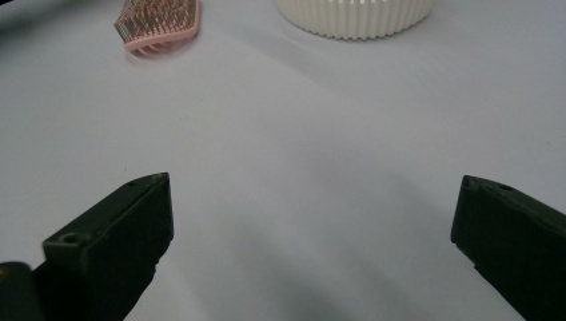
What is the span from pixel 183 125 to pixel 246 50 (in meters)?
0.093

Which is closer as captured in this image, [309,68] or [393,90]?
[393,90]

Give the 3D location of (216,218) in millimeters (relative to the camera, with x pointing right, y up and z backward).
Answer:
(-36, -32, -158)

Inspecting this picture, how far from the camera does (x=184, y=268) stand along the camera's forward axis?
0.144 metres

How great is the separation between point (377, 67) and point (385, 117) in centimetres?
5.1

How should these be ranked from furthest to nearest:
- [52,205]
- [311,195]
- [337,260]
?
[52,205]
[311,195]
[337,260]

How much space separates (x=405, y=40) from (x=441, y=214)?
0.150 m

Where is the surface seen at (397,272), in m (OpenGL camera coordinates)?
(0.051, -0.050, -0.128)

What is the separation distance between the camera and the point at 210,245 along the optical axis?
150 millimetres

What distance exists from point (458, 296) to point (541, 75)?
159 millimetres

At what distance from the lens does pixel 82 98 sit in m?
0.249

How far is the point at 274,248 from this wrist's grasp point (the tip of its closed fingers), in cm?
5.0

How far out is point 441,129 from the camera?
17.2 cm

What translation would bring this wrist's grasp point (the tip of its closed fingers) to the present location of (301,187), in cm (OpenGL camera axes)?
(0.1, -0.9, -5.0)

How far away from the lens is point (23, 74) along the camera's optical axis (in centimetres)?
29.1

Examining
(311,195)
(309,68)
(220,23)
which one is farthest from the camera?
(220,23)

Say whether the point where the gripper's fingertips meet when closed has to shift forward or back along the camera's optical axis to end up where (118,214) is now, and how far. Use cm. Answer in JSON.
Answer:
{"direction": "back", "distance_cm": 4.7}

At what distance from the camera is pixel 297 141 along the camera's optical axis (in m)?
0.183

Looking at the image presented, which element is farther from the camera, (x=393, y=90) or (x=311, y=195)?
(x=393, y=90)

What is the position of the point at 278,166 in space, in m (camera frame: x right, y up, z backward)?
(-0.003, -0.004, -0.173)

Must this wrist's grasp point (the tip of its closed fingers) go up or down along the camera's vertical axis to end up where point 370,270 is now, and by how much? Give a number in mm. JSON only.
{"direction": "down", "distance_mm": 43}

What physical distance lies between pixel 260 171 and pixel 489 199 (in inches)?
4.66

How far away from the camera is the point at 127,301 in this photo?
0.217 ft

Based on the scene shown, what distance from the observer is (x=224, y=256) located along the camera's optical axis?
0.475ft

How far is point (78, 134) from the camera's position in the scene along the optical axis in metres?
0.221

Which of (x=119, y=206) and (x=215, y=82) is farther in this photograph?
(x=215, y=82)
